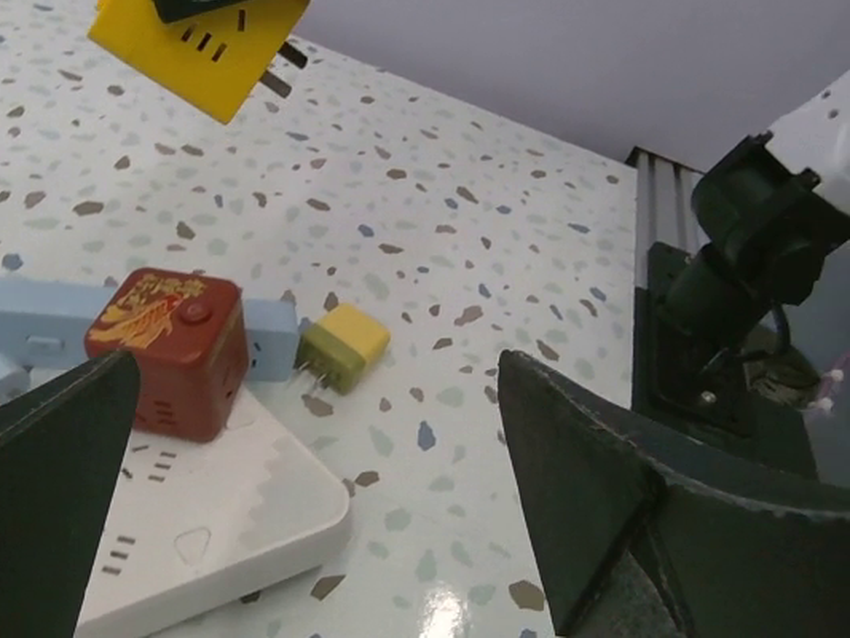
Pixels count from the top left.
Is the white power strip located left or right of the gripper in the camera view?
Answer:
left
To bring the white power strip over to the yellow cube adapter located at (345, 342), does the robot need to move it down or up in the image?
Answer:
up
